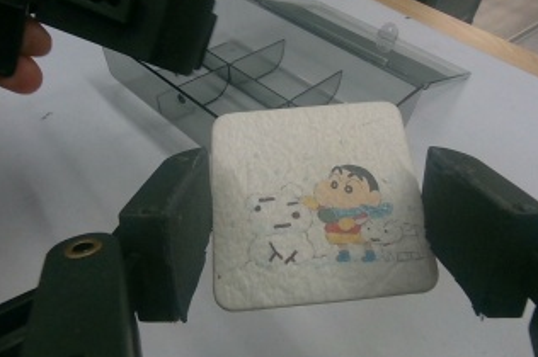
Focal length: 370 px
**Question:** How wide is the white square coaster near (319, 242), so I know how far to open the claw?
**Answer:** 5.0 cm

**Question:** Find the distance between the white square coaster near (319, 242) and the camera.
**Answer:** 8.5 cm

